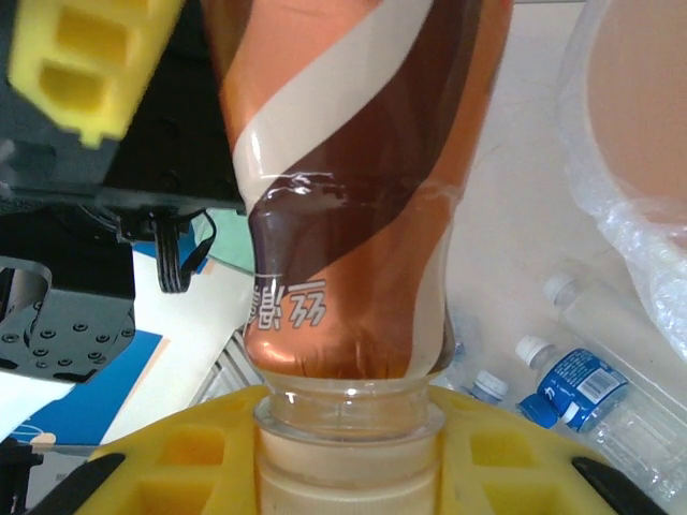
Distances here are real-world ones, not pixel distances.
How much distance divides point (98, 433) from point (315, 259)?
79.7 cm

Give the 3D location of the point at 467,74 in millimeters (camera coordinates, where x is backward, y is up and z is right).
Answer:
(-65, 29, 20)

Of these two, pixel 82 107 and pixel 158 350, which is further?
pixel 158 350

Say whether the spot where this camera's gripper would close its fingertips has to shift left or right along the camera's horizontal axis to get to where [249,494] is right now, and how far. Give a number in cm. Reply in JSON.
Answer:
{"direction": "left", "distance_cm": 1.7}

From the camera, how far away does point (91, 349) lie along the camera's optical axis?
0.689ft

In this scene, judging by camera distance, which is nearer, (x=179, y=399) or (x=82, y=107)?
(x=82, y=107)

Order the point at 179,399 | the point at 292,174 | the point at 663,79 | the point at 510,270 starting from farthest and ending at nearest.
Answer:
1. the point at 179,399
2. the point at 510,270
3. the point at 663,79
4. the point at 292,174

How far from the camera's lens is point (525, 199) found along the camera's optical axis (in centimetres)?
51.6

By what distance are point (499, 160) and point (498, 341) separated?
0.241 m

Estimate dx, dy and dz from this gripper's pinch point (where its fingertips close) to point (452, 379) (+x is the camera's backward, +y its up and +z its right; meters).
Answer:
(-0.402, -0.110, 0.129)

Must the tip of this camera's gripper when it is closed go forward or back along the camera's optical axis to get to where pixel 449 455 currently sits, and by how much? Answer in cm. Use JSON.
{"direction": "back", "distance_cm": 1.8}

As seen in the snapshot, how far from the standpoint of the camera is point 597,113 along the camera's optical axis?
0.639 ft

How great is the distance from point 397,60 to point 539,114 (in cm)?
56.7

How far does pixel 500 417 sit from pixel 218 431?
50 millimetres

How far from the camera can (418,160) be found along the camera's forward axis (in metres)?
0.066

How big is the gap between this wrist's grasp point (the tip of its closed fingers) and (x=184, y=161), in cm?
7.8

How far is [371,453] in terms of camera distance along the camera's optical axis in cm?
6.7

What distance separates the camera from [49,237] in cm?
19.0

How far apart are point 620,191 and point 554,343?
314mm

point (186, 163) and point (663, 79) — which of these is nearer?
point (186, 163)

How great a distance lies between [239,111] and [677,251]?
163mm

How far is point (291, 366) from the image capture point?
2.74 inches

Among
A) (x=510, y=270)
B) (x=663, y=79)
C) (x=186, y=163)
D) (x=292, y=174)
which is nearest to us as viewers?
(x=292, y=174)

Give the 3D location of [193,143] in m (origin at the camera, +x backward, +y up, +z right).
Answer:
(-0.117, 0.032, -0.041)

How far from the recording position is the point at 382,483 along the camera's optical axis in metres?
0.068

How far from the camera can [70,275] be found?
18.5 cm

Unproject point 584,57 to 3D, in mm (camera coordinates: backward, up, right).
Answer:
(-200, 96, 116)
